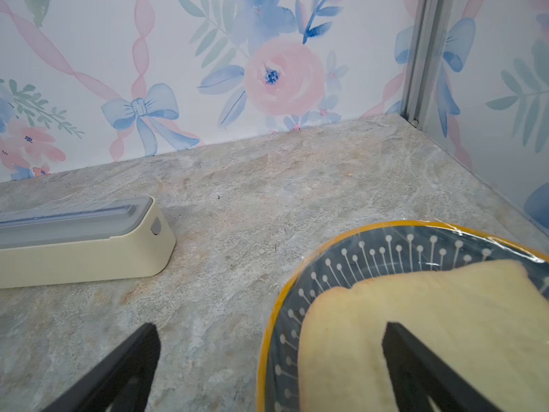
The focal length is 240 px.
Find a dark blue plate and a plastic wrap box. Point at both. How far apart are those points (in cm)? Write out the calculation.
Dark blue plate: at (372, 245), depth ≈ 18.9 cm
Plastic wrap box: at (55, 245), depth ≈ 21.7 cm
Offset in the image plane ≈ 28.1 cm
Depth offset = 21.7 − 18.9 = 2.8 cm
Distance = √(offset in the image plane² + depth offset²) = √(28.1² + 2.8²) = 28.2 cm
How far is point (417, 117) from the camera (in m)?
0.444
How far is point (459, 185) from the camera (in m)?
0.273
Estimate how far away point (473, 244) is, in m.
0.171
